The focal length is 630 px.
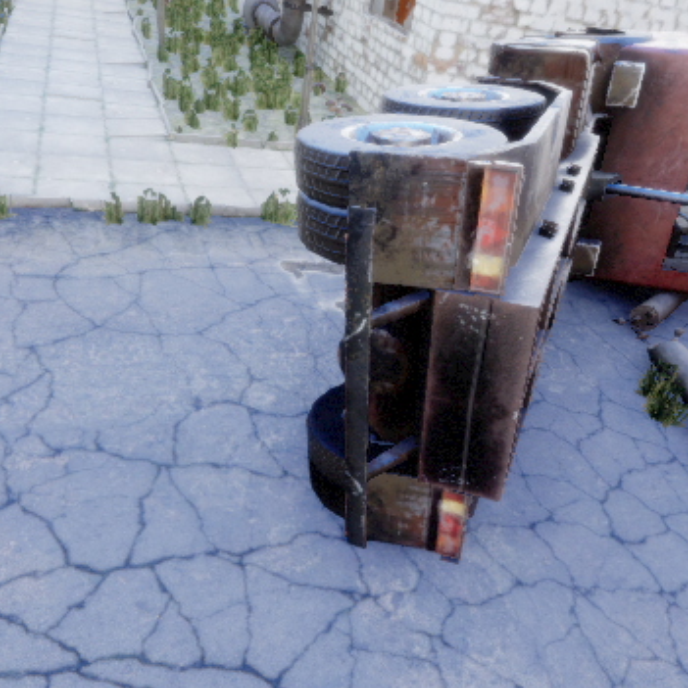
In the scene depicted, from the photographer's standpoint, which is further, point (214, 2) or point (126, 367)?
point (214, 2)

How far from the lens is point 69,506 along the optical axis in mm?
4504

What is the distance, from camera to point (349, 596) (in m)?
4.20

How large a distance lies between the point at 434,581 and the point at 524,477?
160 centimetres

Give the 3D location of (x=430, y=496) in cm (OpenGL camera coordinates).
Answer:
(61, -110, -431)

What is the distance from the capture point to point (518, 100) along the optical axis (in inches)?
197

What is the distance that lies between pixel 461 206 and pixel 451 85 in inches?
108

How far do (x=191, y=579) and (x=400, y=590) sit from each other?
4.86 ft

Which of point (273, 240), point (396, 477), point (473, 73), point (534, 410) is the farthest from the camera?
point (473, 73)

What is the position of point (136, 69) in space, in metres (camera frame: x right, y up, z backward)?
(-4.66, 6.03, -15.26)

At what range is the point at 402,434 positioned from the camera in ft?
14.8

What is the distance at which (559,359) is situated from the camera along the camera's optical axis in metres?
7.49

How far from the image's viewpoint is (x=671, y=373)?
7.21m

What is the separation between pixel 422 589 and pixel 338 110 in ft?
41.4

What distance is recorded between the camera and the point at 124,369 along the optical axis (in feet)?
19.6

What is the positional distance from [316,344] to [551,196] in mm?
2856

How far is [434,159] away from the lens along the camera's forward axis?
329cm

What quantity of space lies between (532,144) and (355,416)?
5.86 ft

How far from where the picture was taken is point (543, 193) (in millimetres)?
4679

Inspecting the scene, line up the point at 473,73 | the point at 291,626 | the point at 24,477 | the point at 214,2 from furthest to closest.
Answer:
the point at 214,2
the point at 473,73
the point at 24,477
the point at 291,626

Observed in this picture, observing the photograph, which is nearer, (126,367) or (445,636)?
(445,636)

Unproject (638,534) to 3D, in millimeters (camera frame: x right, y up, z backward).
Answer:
(2544, -1654, -5194)

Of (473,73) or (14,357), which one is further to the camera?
(473,73)
